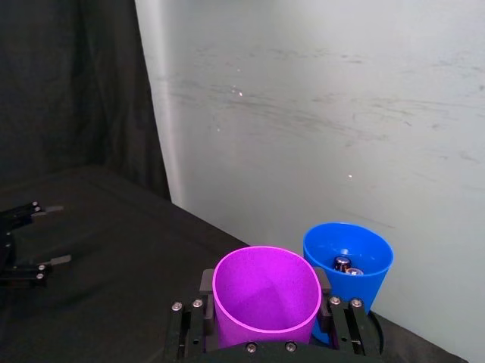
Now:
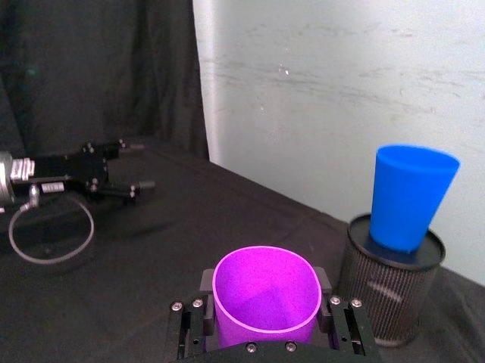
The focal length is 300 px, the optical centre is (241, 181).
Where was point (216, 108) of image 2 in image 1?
[172, 128]
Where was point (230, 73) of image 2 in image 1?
[184, 93]
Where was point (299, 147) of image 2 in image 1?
[258, 171]
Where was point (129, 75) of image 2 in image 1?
[71, 100]
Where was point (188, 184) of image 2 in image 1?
[131, 229]
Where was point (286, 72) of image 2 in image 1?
[240, 93]
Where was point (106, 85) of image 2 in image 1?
[43, 113]
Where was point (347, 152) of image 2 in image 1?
[305, 177]
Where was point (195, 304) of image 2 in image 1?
on the gripper
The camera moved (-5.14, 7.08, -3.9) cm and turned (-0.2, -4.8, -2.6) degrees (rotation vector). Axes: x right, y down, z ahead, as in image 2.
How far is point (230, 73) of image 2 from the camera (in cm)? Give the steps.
In image 1: (184, 93)
Lens distortion: small
Corrected for the turn = (184, 93) rotated by (0.2, 4.8, 2.6) degrees = (214, 91)
Disparity in y = 91 - 73 = 18 px
Pixels from centre = 91 - 181 = -90 px
Depth = (focal length * move down - pixels from centre * move ahead) / disparity = (300 * 7.08 - (-90) * (-3.9)) / 18 = (2124 - 351) / 18 = 1773 / 18 = 98.5 cm
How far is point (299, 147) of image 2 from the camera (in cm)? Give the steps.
In image 1: (258, 171)
Lens distortion: small
Corrected for the turn = (258, 171) rotated by (0.2, 4.8, 2.6) degrees = (284, 171)
Disparity in y = 171 - 147 = 24 px
Pixels from centre = 171 - 181 = -10 px
Depth = (focal length * move down - pixels from centre * move ahead) / disparity = (300 * 7.08 - (-10) * (-3.9)) / 24 = (2124 - 39) / 24 = 2085 / 24 = 86.9 cm
